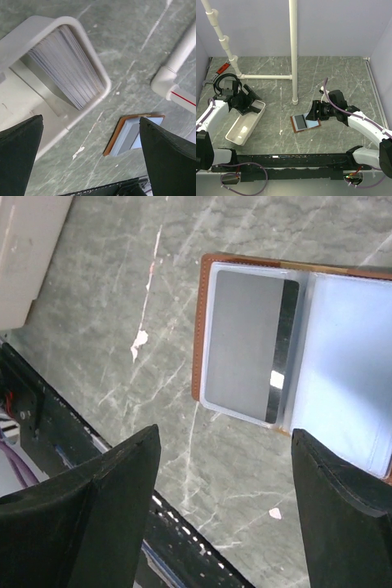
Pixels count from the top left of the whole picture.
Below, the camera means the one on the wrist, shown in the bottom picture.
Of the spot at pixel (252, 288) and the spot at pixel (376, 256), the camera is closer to the spot at pixel (376, 256).
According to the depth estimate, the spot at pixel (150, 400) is 31.6 cm from the camera.
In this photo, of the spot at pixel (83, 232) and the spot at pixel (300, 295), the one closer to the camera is the spot at pixel (300, 295).
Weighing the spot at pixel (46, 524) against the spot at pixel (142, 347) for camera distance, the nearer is the spot at pixel (46, 524).
